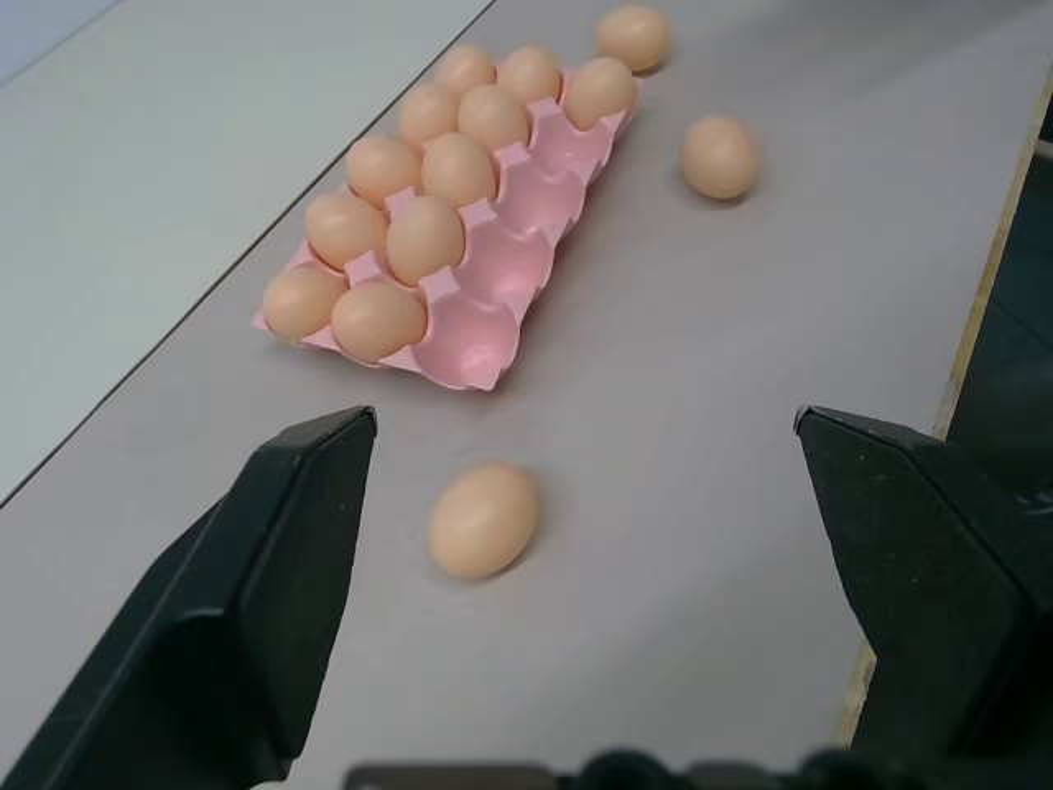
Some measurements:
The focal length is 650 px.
Is the width of the egg at (x=484, y=517) shorter than 0.08 m? True or false? True
camera frame: the location of the egg at (x=484, y=517) relative to the pink carton at (x=477, y=300), as left/right, up/down, forward/back distances? Roughly is fine. Right: 0.01 m / down: 0.09 m / back: 0.07 m
